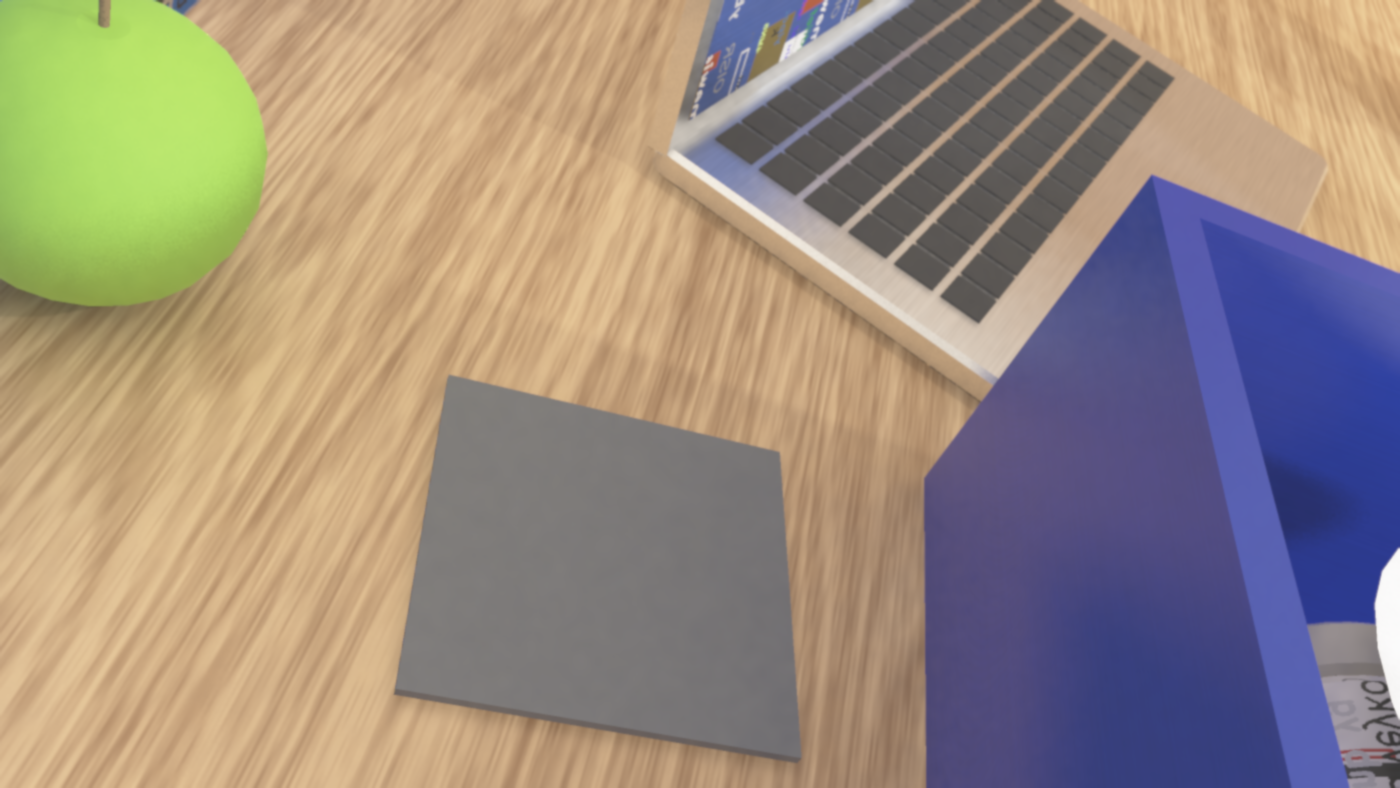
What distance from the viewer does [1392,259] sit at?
61.0 cm

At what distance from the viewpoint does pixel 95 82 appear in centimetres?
28.7

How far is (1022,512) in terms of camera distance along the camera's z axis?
0.323m

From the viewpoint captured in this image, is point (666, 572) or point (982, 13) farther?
point (982, 13)

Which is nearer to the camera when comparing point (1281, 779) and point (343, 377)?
point (1281, 779)

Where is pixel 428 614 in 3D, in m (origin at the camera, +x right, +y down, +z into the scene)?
(-0.063, 0.051, 0.304)

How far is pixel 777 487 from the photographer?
370 millimetres

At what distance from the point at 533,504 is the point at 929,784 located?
12.0cm

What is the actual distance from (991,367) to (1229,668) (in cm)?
21.0

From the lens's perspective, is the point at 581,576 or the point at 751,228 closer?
the point at 581,576

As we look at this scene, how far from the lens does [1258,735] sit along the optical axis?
211mm

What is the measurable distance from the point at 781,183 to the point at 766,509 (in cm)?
13.8

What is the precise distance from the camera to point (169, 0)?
0.631 meters

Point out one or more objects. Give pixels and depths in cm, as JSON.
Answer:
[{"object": "tile", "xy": [603, 576], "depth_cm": 32.9}]

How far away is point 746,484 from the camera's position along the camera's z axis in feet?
1.204

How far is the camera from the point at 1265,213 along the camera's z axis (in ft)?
1.865

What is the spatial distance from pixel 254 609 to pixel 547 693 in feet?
0.222

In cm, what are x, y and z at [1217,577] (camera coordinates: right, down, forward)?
(9.2, 3.3, 23.6)
